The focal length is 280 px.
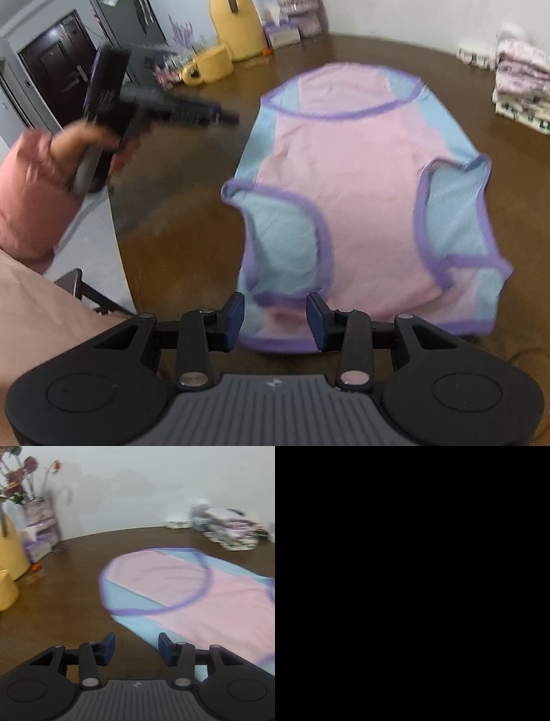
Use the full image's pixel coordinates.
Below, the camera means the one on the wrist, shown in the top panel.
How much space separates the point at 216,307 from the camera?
0.747 ft

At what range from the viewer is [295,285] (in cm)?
22.1

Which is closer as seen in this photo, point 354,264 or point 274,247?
point 354,264

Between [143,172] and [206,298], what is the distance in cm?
29.6

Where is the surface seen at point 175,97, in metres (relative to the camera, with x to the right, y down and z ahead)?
(-0.114, -0.145, 0.278)

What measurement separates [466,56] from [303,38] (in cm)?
53.6

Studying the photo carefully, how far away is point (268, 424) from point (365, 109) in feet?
1.32

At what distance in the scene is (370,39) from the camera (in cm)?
64.0

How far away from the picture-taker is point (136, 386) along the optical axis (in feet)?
0.15

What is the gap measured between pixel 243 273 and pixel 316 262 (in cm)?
6.4

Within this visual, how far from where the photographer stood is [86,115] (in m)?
0.23

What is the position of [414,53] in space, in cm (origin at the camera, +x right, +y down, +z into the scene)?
(33.2, -41.2, 51.1)

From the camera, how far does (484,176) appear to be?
23.2 cm

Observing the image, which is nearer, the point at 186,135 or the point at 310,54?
the point at 186,135

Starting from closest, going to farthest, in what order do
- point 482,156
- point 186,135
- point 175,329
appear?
point 175,329, point 482,156, point 186,135

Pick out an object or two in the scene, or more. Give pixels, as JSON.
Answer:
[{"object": "pink sleeve", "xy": [25, 196]}]

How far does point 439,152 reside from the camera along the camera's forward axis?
0.27 metres

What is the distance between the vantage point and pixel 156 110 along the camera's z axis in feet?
0.87
